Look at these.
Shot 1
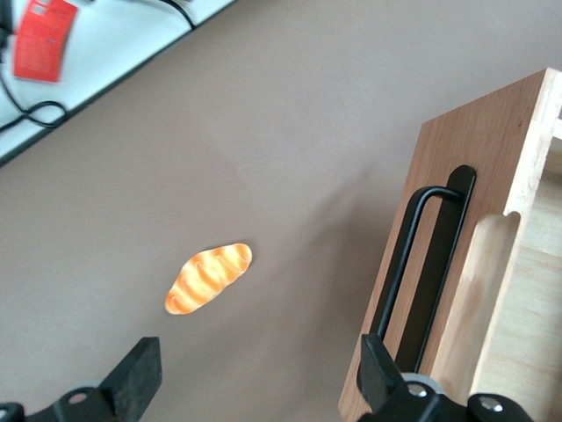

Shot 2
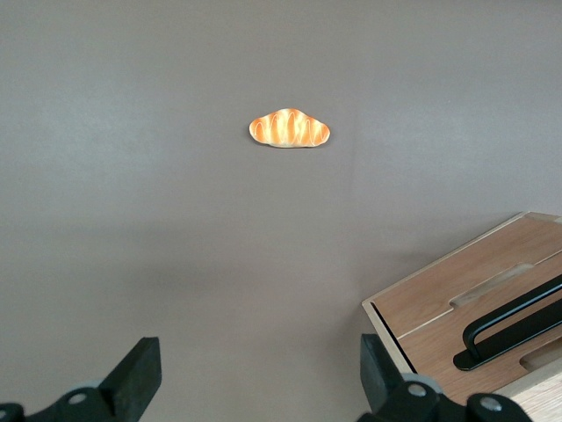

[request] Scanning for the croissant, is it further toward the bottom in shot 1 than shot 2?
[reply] Yes
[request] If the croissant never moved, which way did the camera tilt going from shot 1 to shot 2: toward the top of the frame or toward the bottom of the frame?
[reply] Toward the bottom of the frame
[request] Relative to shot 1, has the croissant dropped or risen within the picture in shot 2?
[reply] Risen
